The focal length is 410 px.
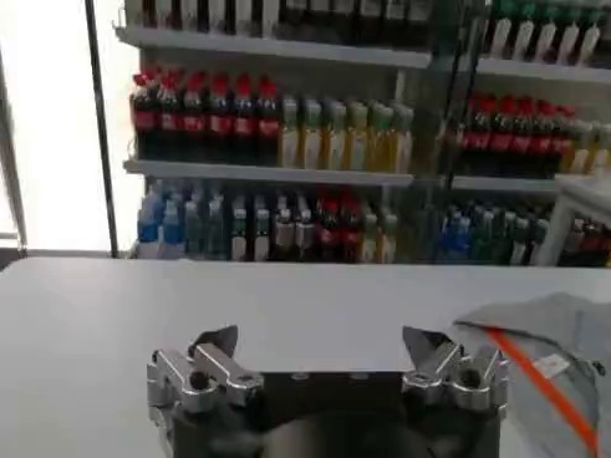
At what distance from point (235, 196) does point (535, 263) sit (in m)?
1.09

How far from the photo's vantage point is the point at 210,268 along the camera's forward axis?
0.53m

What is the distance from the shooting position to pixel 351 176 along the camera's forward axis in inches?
50.57

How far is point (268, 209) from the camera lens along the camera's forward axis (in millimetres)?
1400

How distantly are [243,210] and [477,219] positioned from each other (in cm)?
80.6

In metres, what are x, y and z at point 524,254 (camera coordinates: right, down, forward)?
(0.788, 0.092, 1.486)

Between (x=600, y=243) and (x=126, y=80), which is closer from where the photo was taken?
(x=600, y=243)

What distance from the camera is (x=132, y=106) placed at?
1166 millimetres

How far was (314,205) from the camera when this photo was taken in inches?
55.79

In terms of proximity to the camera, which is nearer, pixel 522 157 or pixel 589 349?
pixel 589 349

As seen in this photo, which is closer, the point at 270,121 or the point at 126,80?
the point at 270,121

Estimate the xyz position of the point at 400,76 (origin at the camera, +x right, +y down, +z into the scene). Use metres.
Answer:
(0.360, -0.580, 1.575)

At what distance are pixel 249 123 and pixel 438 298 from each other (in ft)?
2.86

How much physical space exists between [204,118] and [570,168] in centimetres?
122.0

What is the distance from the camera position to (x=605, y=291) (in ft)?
1.85

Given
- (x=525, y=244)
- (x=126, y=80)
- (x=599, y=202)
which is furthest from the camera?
(x=126, y=80)

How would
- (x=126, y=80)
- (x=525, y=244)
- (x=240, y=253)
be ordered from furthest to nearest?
1. (x=126, y=80)
2. (x=525, y=244)
3. (x=240, y=253)

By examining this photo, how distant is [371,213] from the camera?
1.40 metres

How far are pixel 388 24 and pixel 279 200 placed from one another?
641 mm

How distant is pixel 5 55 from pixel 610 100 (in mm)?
2469

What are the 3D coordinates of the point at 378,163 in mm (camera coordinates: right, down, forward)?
(234, -208, 1319)

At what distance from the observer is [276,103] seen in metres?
1.23

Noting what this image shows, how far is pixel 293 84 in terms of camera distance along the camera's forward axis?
4.927 ft
